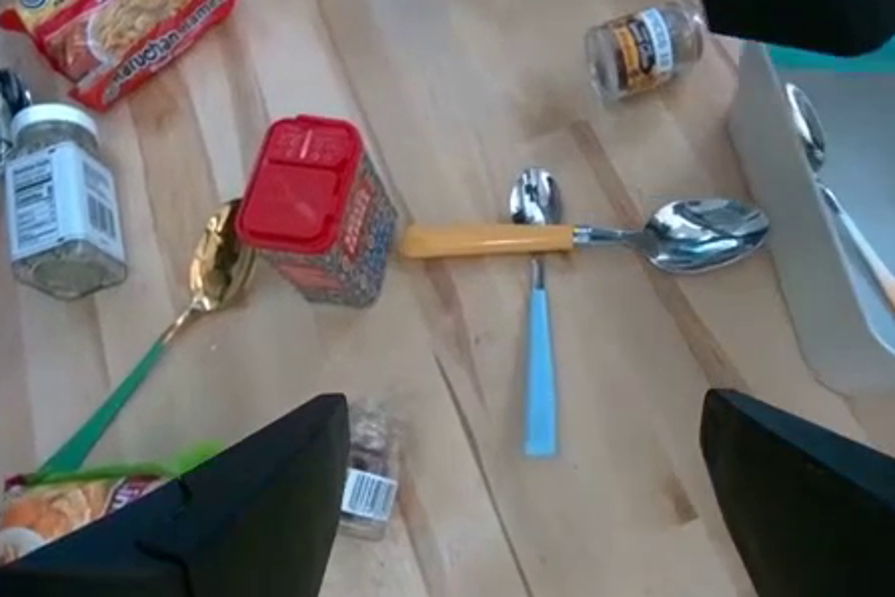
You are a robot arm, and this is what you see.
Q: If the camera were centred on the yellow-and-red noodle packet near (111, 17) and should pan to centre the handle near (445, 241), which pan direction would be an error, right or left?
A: left
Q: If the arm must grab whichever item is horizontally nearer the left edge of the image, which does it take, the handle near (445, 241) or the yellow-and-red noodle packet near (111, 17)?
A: the yellow-and-red noodle packet
